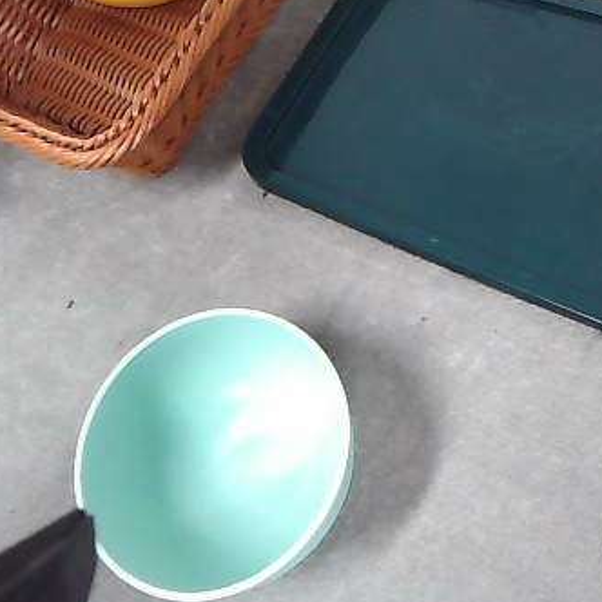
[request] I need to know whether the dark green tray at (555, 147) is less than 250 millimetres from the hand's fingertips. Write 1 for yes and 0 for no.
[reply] 0
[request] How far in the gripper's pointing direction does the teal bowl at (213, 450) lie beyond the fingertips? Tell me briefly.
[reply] 240 millimetres more.
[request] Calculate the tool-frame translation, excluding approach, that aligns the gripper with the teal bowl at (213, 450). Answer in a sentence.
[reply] You'd move 67 millimetres to the left and 120 millimetres down.
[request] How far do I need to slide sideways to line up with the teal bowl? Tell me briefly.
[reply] 67 millimetres to the left, more or less.
